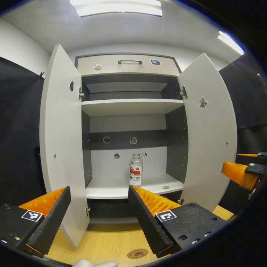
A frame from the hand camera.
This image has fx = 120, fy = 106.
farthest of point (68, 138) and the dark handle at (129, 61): The dark handle at (129, 61).
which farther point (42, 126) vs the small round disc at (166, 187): The small round disc at (166, 187).
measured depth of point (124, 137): 0.699 metres.
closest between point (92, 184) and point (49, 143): Point (49, 143).
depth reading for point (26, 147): 0.654 metres.
